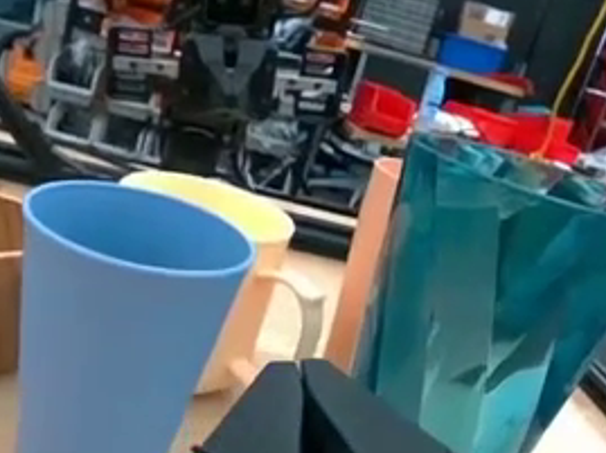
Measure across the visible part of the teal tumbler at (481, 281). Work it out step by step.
Actual size ≈ 7.6 cm
Opposite edges: (390, 222), (592, 354)
Size in pixels = √((592 − 390)² + (354 − 222)²) = 241 px
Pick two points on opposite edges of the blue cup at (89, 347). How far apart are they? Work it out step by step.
Actual size ≈ 6.4 cm
Opposite edges: (21, 346), (211, 351)
Size in pixels = √((211 − 21)² + (351 − 346)²) = 190 px
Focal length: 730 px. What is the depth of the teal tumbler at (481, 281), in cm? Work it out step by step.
Distance from the camera = focal length × actual size ÷ size in pixels = 730 × 7.6 ÷ 241 = 23.0 cm
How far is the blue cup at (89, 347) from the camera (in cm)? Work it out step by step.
Distance from the camera = focal length × actual size ÷ size in pixels = 730 × 6.4 ÷ 190 = 24.6 cm
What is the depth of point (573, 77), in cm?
375.2
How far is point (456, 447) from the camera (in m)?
0.247
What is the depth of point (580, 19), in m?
3.951
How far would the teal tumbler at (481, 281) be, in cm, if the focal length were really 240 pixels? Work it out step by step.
Distance from the camera = focal length × actual size ÷ size in pixels = 240 × 7.6 ÷ 241 = 7.6 cm
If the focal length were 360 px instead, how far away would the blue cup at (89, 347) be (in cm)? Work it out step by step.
Distance from the camera = focal length × actual size ÷ size in pixels = 360 × 6.4 ÷ 190 = 12.1 cm
